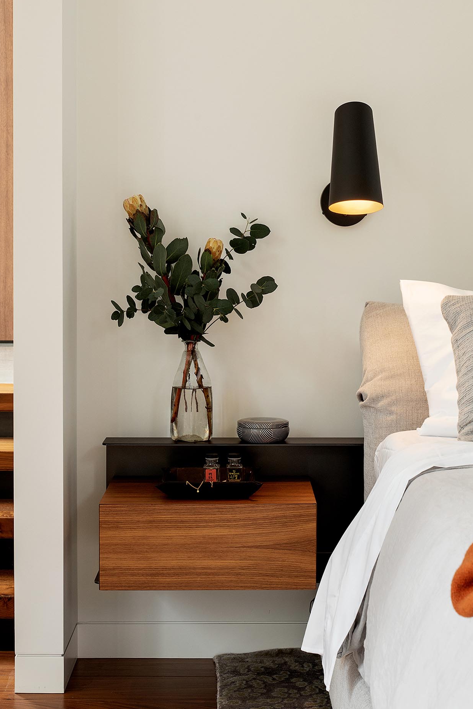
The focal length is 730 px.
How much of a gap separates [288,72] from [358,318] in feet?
2.72

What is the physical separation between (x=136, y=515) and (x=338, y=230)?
3.57ft

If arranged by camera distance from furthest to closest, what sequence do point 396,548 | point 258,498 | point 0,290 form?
point 0,290
point 258,498
point 396,548

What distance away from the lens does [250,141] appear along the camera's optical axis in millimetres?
2319

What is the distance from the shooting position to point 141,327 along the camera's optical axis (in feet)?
7.76

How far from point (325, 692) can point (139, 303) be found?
128cm

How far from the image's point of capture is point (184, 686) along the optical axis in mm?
2191

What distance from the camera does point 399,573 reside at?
1382 millimetres

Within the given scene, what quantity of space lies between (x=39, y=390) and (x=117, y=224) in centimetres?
59

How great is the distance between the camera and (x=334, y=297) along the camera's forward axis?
2362 millimetres

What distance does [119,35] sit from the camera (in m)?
2.28

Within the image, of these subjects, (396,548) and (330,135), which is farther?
(330,135)

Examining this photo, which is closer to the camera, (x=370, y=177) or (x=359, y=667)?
(x=359, y=667)

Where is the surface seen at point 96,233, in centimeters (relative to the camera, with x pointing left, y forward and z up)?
(45, 233, 39)

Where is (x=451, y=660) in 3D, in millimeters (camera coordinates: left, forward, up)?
(-293, 1012, -416)

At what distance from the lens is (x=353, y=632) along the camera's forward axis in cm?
165

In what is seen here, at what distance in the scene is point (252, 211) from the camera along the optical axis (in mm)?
2337

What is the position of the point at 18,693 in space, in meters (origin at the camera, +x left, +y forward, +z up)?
(0.62, 2.13, -0.96)

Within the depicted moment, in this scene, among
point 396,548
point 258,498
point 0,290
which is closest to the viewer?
point 396,548

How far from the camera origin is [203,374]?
220 centimetres

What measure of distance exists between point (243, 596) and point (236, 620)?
8 centimetres

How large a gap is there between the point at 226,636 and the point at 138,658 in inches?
11.4

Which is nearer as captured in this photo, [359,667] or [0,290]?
[359,667]
